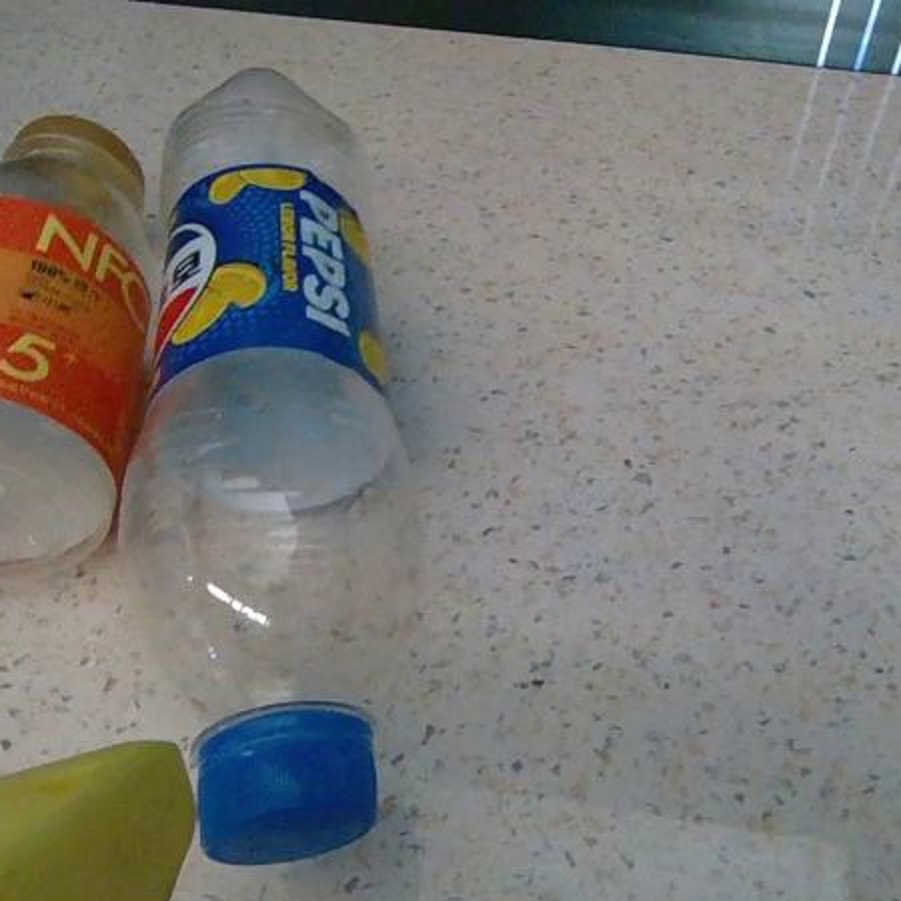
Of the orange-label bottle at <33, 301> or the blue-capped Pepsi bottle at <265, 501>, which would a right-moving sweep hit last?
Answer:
the blue-capped Pepsi bottle
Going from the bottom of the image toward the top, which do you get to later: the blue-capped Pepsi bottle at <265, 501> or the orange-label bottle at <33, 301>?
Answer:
the orange-label bottle
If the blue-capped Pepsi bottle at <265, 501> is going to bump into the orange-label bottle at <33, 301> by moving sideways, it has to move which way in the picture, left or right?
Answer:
left
